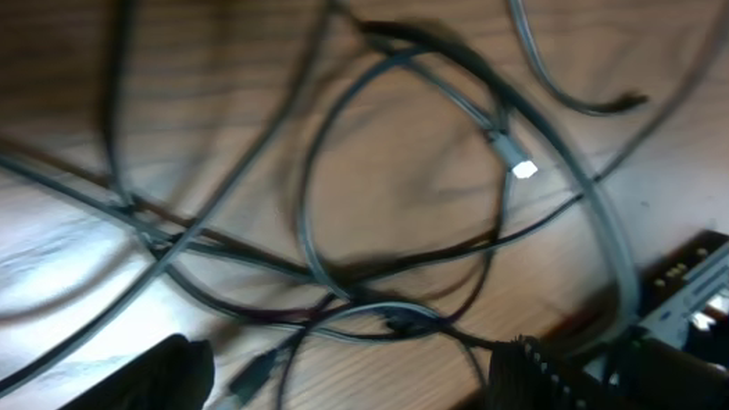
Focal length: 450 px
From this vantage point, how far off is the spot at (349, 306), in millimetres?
216 mm
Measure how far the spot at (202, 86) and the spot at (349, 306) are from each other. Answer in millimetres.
119 mm
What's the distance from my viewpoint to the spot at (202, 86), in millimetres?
154 mm
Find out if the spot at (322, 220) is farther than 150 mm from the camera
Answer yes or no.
yes
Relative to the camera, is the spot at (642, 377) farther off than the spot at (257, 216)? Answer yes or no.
yes
